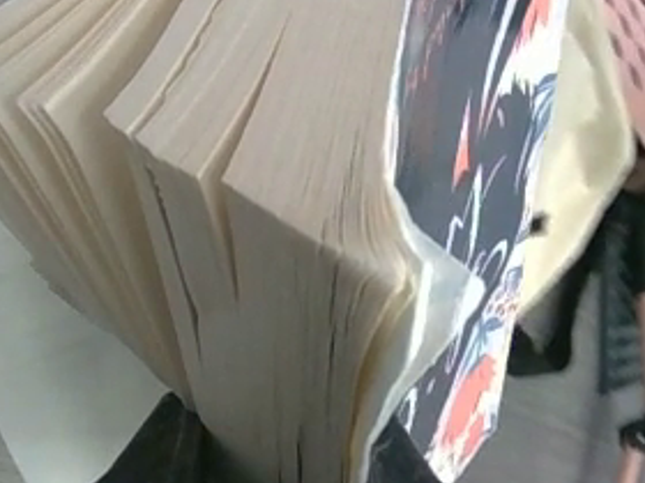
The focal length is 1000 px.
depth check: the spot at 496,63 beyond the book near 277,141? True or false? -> true
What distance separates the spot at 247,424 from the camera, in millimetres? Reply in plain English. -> Seen from the camera, the spot at 247,424 lies at a depth of 113 millimetres.
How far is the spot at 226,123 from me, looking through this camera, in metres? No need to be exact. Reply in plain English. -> In camera coordinates, the spot at 226,123 has a depth of 0.10 metres.
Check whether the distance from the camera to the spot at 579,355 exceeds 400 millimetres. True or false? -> true
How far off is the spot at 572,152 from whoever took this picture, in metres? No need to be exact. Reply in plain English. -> The depth of the spot at 572,152 is 0.62 metres.
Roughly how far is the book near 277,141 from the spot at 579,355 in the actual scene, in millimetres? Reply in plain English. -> Between the book near 277,141 and the spot at 579,355, the distance is 703 millimetres.
